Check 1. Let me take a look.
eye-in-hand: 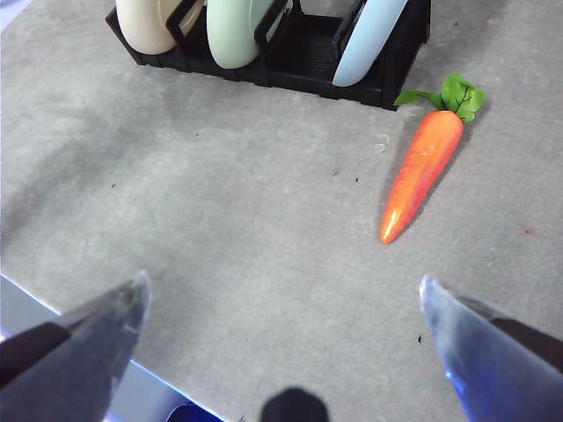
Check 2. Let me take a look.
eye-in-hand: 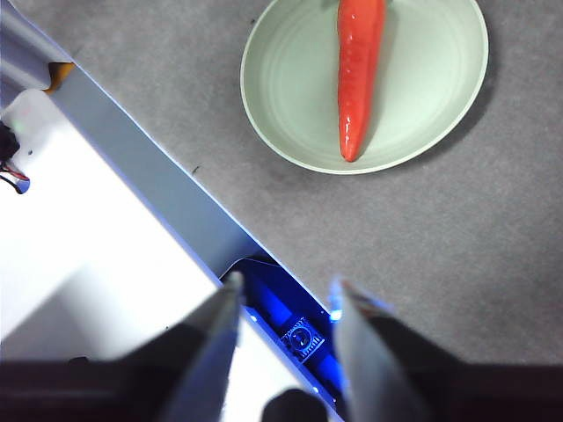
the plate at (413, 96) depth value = 0.323 m
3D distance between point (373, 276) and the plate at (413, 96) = 0.149 m
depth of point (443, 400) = 0.061 m
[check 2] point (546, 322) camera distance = 0.265 m
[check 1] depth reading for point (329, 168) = 0.425 m
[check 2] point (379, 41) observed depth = 0.322 m
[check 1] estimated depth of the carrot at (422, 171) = 0.365 m
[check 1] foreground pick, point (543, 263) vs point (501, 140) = point (543, 263)
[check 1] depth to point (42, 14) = 0.739 m
